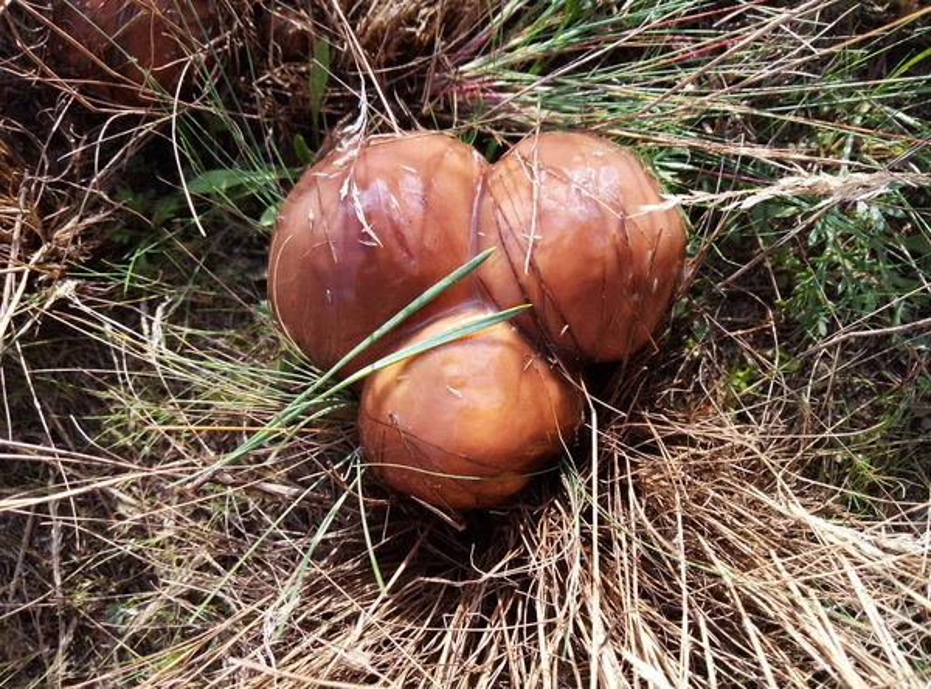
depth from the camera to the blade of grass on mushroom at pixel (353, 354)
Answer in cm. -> 32.2 centimetres
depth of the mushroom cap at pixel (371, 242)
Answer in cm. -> 33.2 centimetres
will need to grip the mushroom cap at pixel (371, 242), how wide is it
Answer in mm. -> 71 millimetres
